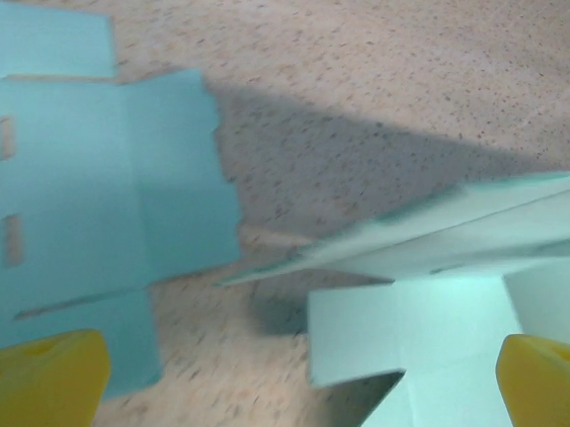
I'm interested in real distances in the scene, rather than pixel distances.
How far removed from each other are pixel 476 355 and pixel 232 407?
0.429 ft

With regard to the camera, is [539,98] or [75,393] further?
[539,98]

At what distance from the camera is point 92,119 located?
180 mm

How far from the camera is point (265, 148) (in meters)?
0.211

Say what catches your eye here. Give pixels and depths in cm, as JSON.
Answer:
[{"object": "flat sheet", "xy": [75, 220], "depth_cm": 16.2}]

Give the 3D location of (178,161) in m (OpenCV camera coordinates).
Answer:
(-0.050, -0.024, 0.186)

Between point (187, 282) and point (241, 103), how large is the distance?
0.102 m

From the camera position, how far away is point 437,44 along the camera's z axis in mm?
311

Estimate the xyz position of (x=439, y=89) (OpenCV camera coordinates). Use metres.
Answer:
(0.116, -0.093, 0.290)

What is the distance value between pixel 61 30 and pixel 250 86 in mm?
95

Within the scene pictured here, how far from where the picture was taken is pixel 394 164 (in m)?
0.243

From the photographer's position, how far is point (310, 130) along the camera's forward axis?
0.227m

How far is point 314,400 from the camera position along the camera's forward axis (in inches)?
6.80

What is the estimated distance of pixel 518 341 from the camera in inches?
3.33

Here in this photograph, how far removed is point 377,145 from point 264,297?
122 mm

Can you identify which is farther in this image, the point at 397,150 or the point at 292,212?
the point at 397,150

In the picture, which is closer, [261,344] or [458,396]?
[261,344]

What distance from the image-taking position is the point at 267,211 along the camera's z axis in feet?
0.648
